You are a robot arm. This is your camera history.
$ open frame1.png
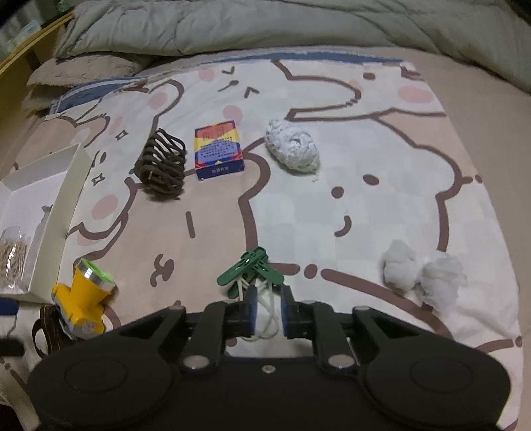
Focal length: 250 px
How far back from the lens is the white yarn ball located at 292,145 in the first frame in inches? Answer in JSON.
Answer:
{"value_in": 10.2}
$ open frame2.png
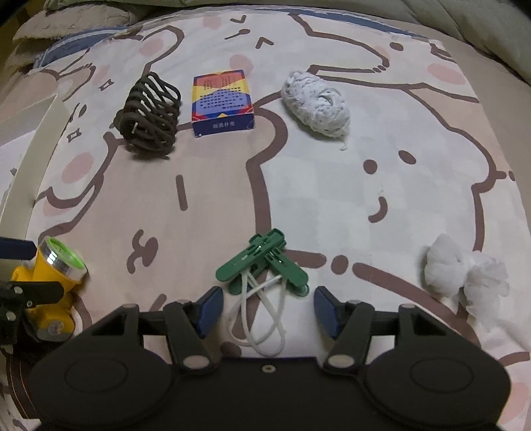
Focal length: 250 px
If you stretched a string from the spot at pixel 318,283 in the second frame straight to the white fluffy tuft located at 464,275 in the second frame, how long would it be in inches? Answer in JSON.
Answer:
{"value_in": 4.4}
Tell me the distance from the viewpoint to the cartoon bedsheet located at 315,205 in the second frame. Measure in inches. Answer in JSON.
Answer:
{"value_in": 7.4}
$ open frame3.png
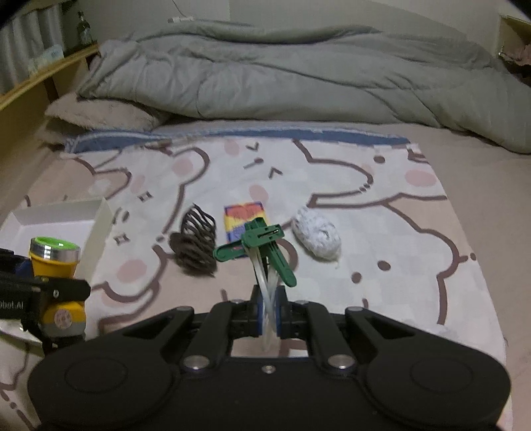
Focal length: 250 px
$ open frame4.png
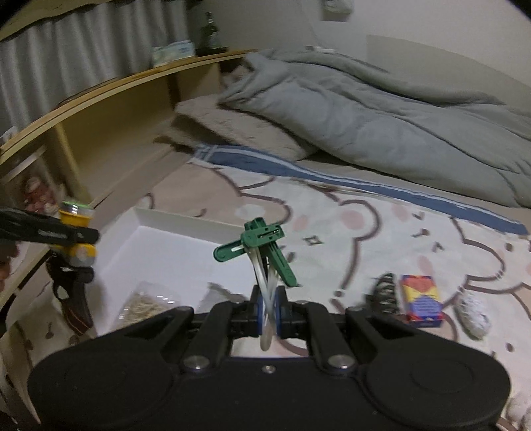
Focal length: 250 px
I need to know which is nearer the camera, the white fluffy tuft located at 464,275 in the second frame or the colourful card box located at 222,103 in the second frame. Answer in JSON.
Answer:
{"value": "white fluffy tuft"}
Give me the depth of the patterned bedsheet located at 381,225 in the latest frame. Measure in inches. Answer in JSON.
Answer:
{"value_in": 17.3}
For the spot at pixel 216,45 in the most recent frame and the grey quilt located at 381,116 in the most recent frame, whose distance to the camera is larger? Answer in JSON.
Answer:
{"value": "spot at pixel 216,45 in the most recent frame"}
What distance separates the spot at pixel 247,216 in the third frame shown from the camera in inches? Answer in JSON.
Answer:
{"value_in": 14.1}
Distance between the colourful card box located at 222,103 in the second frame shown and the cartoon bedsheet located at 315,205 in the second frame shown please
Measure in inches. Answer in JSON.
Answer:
{"value_in": 5.3}
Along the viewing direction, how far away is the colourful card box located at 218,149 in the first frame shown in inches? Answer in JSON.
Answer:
{"value_in": 11.5}
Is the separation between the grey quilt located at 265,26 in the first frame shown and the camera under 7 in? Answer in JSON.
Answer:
{"value": false}
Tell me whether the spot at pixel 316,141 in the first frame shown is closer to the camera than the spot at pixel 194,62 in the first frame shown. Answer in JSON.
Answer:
{"value": true}
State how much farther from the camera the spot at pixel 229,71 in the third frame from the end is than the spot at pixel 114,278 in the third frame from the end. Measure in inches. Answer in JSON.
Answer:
{"value_in": 2.8}
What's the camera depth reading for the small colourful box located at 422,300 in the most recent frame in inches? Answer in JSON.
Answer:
{"value_in": 12.3}
